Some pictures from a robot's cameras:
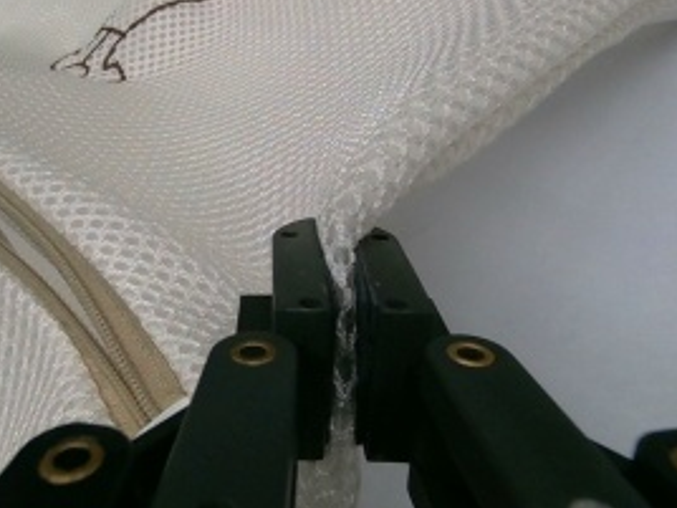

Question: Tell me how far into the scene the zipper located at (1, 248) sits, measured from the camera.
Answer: About 13.5 cm

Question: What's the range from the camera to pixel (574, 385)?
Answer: About 14.0 cm

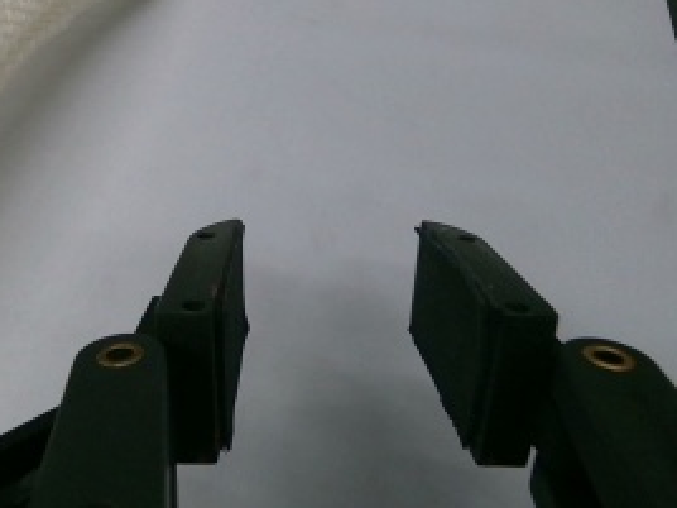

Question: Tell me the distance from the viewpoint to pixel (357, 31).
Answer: About 19.9 cm

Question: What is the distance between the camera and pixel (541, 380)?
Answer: About 7.9 cm

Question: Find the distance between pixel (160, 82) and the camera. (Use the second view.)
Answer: About 18.1 cm

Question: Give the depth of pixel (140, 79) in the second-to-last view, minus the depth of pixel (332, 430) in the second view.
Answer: 9.8 cm

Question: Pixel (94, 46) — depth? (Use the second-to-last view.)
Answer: About 23.7 cm

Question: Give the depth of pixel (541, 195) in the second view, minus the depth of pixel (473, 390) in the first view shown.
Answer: 9.4 cm

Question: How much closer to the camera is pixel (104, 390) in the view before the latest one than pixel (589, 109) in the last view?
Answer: 7.5 cm

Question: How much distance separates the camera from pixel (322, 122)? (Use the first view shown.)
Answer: About 19.0 cm

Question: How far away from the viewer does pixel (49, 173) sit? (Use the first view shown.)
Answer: About 13.1 cm

